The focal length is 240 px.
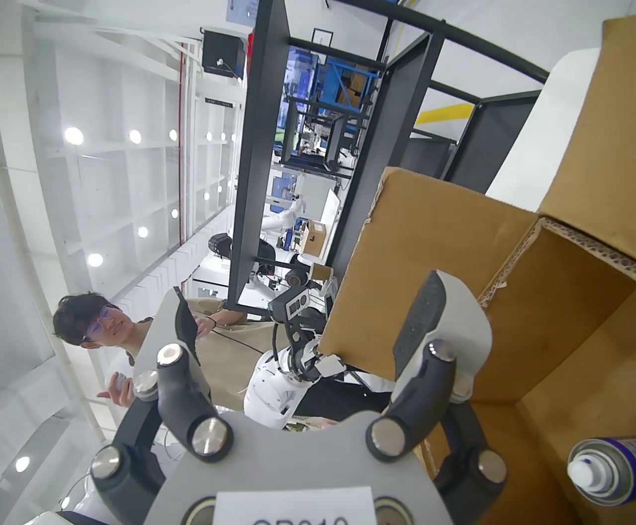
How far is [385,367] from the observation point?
0.262 meters

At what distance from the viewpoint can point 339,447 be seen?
0.057m

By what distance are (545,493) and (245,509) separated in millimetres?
339

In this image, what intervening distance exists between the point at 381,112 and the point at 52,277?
15.994 feet

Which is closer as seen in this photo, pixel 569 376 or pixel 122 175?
pixel 569 376

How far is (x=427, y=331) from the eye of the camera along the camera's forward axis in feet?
0.262

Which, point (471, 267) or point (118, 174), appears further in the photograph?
point (118, 174)

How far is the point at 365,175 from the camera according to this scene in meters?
0.715

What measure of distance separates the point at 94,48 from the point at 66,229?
2642 mm

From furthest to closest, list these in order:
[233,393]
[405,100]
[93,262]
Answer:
[93,262] > [233,393] > [405,100]

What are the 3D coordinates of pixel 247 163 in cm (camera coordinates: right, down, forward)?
(-14.7, -21.8, 54.2)

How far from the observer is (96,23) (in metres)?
2.430

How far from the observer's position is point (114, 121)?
377.9 cm

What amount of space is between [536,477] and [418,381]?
0.307 meters

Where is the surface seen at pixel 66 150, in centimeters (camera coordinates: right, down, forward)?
(-350.7, -158.3, 320.5)

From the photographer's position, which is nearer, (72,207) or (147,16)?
(147,16)

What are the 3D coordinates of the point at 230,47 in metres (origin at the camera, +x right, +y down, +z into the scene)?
(-0.904, -2.394, 2.553)

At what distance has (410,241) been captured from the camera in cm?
21.4

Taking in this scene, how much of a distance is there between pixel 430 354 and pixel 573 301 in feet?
0.798

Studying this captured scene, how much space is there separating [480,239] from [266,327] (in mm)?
763

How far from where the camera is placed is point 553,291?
199 millimetres

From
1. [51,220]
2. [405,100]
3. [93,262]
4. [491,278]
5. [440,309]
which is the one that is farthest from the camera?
[93,262]

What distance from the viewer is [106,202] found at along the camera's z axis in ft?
13.413
